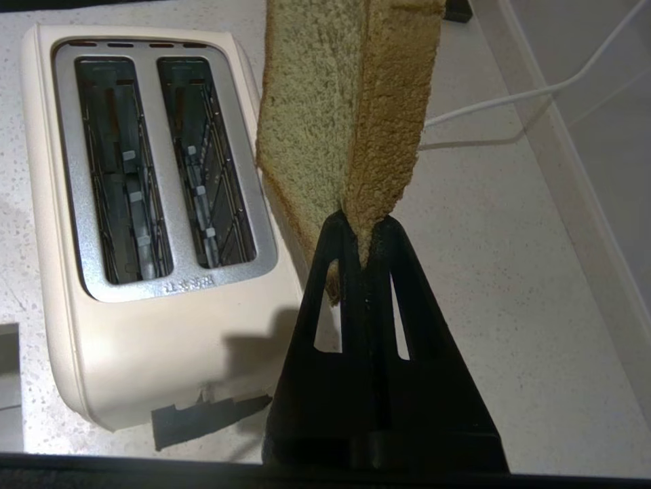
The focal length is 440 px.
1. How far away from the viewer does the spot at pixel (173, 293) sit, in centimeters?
about 20.8 centimeters
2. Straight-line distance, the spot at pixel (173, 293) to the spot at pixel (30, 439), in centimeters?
about 17.5 centimeters
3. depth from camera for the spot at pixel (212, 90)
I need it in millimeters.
about 266 millimeters
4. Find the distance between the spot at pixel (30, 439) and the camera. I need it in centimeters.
about 28.1 centimeters
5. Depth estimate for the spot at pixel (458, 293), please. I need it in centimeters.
about 48.2 centimeters
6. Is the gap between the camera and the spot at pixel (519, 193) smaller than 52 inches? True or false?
true
